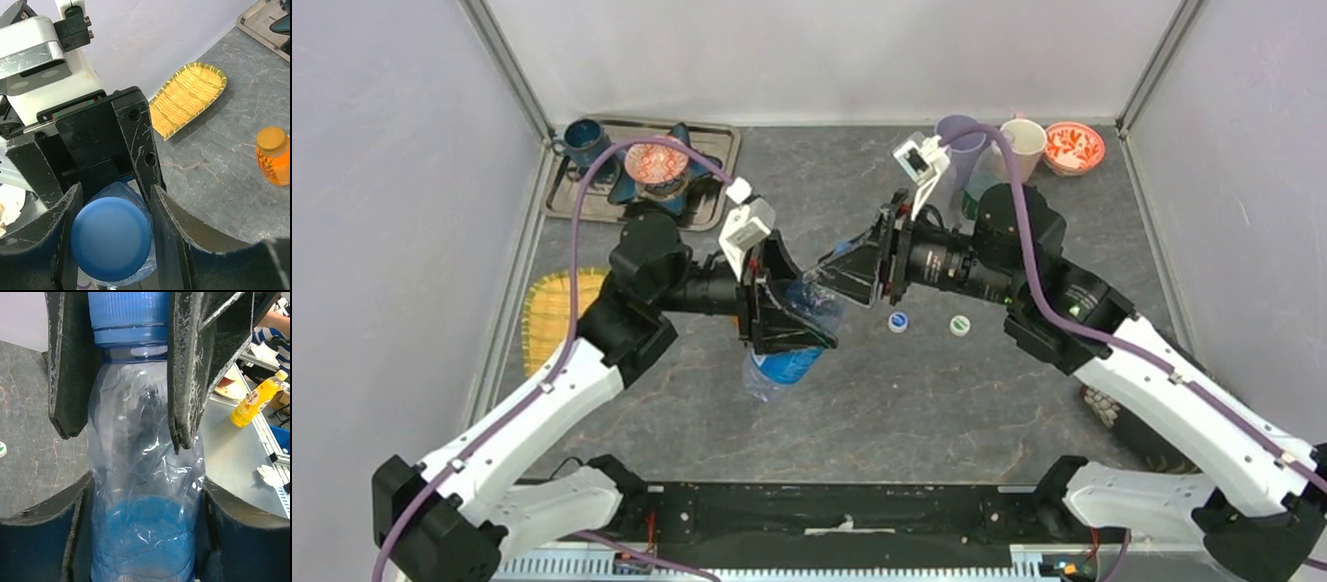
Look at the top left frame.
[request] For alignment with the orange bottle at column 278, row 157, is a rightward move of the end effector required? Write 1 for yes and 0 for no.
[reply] 1
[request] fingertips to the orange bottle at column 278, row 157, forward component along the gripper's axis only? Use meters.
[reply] Around 0.165 meters forward.
